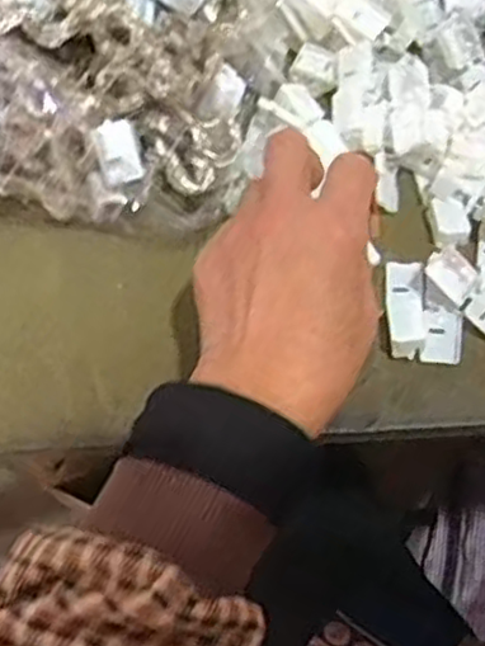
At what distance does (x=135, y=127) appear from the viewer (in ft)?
1.43

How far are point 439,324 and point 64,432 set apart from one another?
0.629ft

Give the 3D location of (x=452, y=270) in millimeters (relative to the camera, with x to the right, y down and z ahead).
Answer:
(106, -25, 410)

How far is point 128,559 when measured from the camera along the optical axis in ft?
0.90

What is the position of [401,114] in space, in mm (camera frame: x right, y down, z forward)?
(86, -107, 449)

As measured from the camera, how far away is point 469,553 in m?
0.87

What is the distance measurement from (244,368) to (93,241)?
0.16m

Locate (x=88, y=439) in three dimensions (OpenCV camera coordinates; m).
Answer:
(-0.073, 0.058, 0.401)

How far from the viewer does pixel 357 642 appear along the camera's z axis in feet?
1.54

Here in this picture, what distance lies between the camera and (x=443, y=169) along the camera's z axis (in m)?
0.43

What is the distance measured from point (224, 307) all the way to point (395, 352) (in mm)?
97

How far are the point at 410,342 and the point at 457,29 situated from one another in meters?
0.19

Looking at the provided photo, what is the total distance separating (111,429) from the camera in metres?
0.41

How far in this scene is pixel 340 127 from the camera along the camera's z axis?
45.5cm

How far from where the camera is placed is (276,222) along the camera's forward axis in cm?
34.7

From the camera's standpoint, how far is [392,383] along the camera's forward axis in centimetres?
40.1
